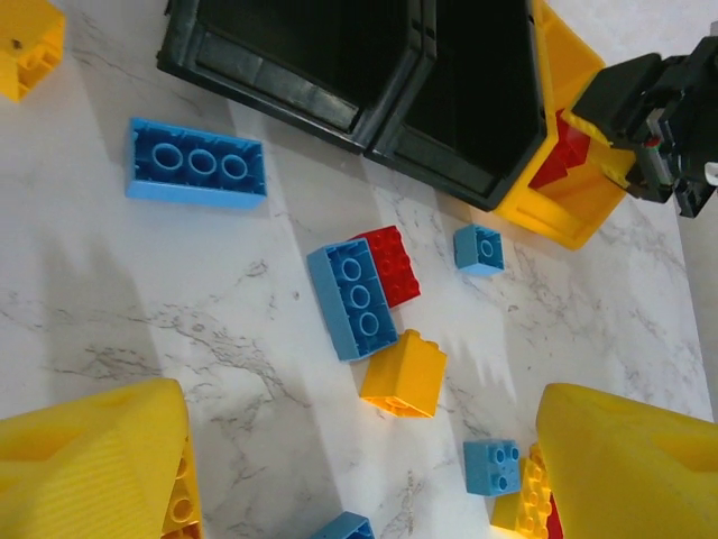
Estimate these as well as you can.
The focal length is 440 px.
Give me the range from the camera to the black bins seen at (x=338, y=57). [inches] 12.0 inches
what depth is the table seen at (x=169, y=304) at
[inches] 8.2 inches
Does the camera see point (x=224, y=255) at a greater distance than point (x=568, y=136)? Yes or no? no
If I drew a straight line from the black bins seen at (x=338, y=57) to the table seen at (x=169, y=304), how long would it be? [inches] 8.1 inches
